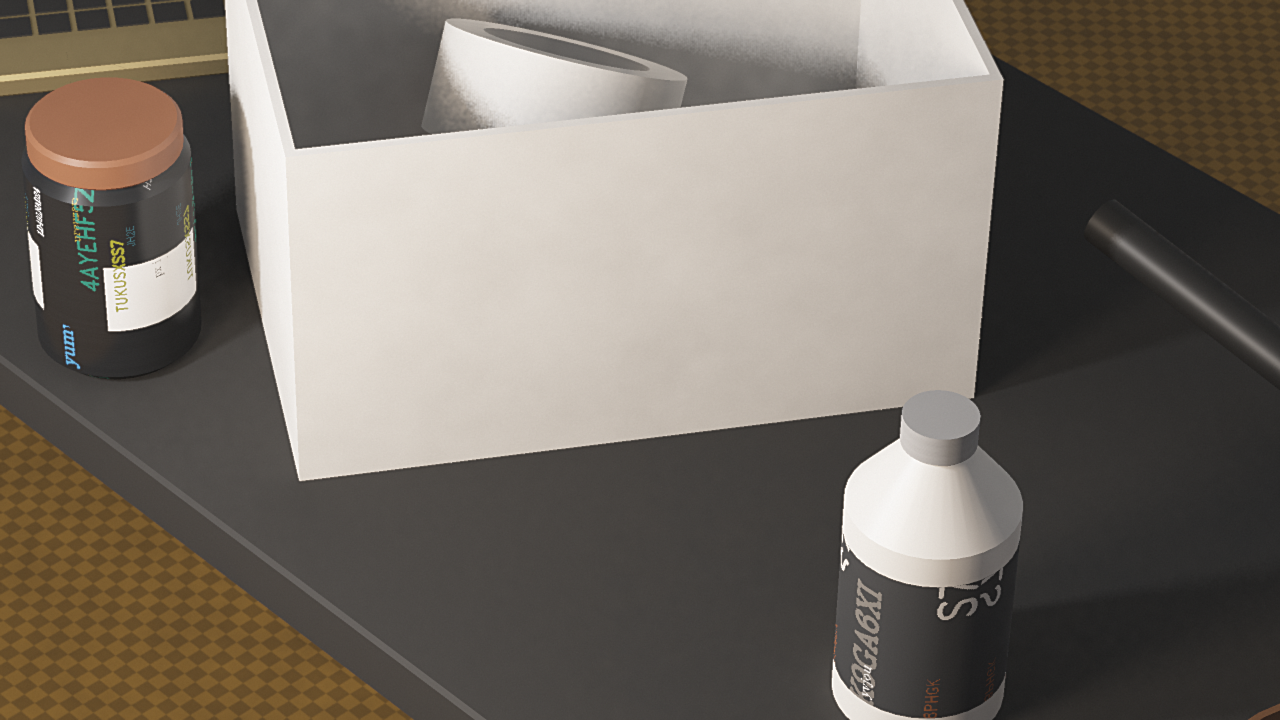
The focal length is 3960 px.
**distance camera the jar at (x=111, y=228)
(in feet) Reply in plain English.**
The estimated depth of the jar at (x=111, y=228) from the camera is 5.5 feet.

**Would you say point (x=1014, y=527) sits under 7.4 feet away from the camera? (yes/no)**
Yes

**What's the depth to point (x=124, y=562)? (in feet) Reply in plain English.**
The range from the camera to point (x=124, y=562) is 8.6 feet.

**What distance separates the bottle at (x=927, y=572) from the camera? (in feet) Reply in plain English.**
In this image, the depth of the bottle at (x=927, y=572) is roughly 5.0 feet.

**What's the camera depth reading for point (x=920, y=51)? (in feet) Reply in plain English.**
As far as I can tell, point (x=920, y=51) is 5.8 feet from the camera.

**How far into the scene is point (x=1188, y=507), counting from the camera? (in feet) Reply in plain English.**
The camera sees point (x=1188, y=507) at a depth of 5.6 feet.

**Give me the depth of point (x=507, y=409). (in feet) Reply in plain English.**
The image puts point (x=507, y=409) at a depth of 5.6 feet.

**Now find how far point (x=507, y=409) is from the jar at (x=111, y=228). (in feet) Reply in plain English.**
The distance separating the jar at (x=111, y=228) and point (x=507, y=409) is roughly 0.6 feet.

